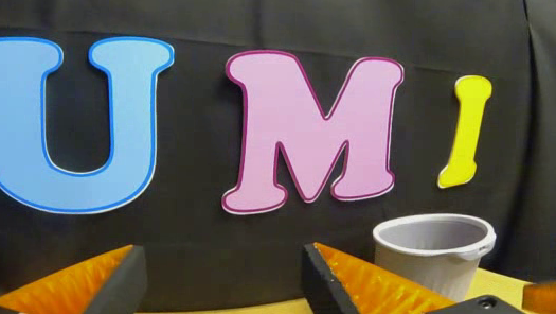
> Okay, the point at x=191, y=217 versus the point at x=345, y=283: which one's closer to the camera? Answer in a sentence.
In the depth comparison of the point at x=191, y=217 and the point at x=345, y=283, the closer one is the point at x=345, y=283.
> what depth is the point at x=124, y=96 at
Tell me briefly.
The depth of the point at x=124, y=96 is 441 mm.
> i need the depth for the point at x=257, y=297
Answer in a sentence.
The z-distance from the camera to the point at x=257, y=297 is 636 mm.
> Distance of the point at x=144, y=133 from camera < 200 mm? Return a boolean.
false
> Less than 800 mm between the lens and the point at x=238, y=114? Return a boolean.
true
